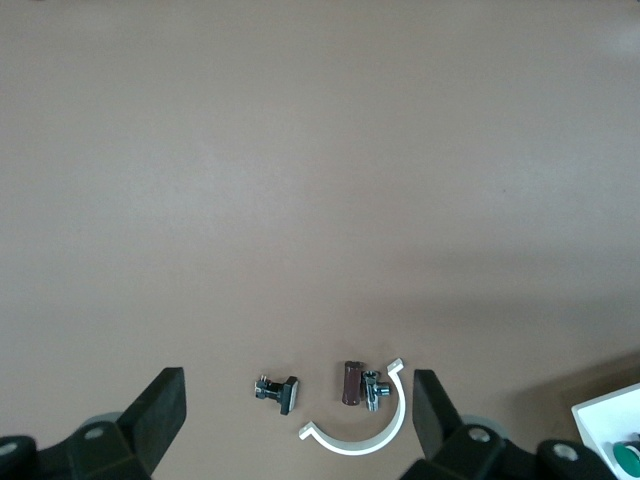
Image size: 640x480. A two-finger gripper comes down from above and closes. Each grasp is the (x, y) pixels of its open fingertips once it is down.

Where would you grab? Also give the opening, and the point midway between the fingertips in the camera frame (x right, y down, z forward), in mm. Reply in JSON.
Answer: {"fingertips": [[376, 417], [392, 446]], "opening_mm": 54, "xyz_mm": [97, 298, 612]}

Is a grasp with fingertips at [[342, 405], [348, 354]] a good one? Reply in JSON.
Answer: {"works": true}

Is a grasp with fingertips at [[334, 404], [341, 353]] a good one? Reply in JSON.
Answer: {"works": false, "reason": "slips"}

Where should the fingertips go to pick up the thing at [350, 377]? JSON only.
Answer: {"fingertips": [[339, 366], [381, 403]]}

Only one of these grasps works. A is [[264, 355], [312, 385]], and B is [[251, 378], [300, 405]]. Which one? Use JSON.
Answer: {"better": "B", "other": "slips"}

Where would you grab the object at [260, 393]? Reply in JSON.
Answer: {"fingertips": [[278, 412], [281, 371]]}

